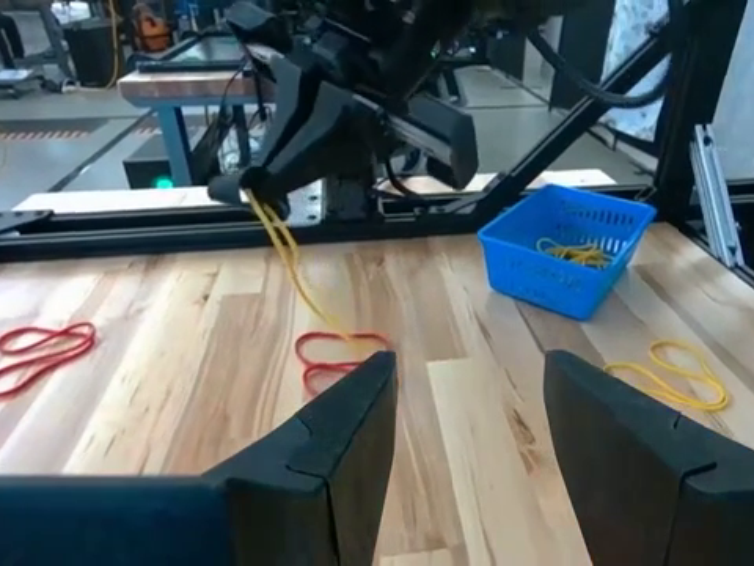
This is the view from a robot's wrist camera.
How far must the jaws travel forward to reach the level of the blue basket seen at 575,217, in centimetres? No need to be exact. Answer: Approximately 42 centimetres.
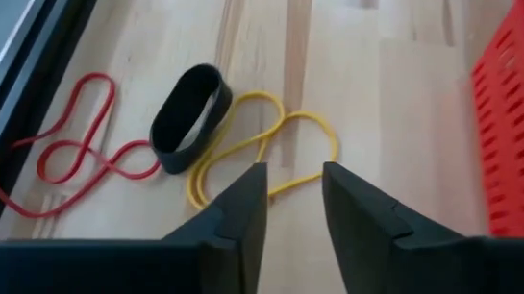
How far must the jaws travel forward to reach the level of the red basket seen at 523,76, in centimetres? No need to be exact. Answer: Approximately 3 centimetres.
